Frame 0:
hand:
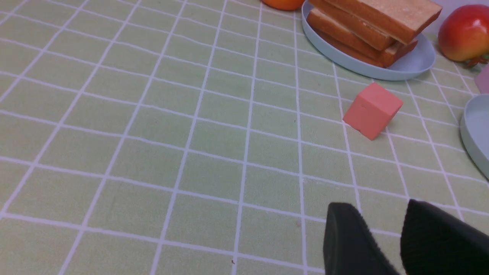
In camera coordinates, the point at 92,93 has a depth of 282 millimetres.
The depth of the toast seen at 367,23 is 384 millimetres.
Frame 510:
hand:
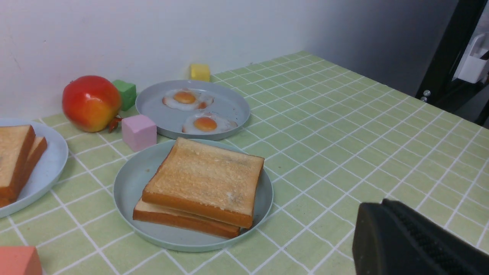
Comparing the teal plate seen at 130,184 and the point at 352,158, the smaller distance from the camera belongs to the teal plate seen at 130,184.
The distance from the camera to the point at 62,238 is 343 millimetres.
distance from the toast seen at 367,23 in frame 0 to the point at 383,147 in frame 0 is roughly 149 millimetres
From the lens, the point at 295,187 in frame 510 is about 465 millimetres away.
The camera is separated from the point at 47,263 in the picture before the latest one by 187 millimetres.
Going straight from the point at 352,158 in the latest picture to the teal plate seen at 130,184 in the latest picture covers 333 millimetres.
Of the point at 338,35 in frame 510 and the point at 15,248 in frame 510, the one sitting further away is the point at 338,35 in frame 510.
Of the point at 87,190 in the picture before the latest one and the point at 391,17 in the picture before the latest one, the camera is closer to the point at 87,190 in the picture before the latest one.
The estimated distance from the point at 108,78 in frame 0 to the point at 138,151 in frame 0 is 86 millimetres.
